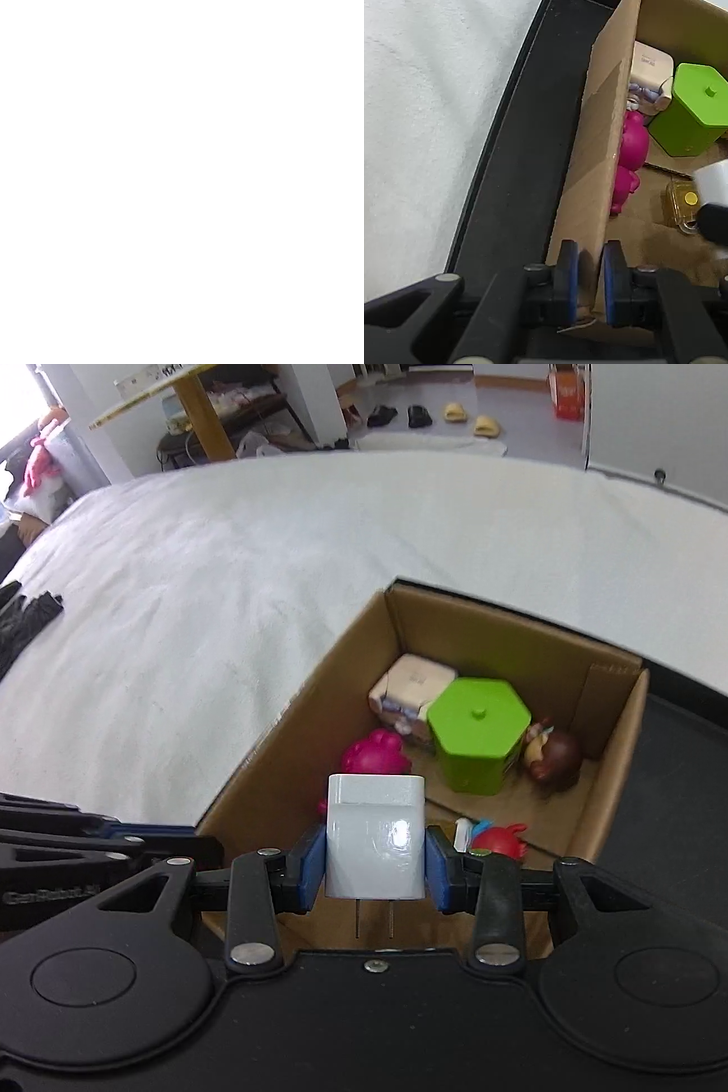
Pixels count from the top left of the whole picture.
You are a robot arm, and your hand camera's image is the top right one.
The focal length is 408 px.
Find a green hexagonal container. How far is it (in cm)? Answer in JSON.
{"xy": [698, 111], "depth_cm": 24.3}
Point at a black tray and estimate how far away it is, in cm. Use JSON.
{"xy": [515, 138], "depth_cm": 25.4}
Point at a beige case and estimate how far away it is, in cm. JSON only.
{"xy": [650, 61], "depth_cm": 25.4}
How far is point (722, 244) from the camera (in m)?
0.159
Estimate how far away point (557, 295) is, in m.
0.099
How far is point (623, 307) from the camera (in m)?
0.096
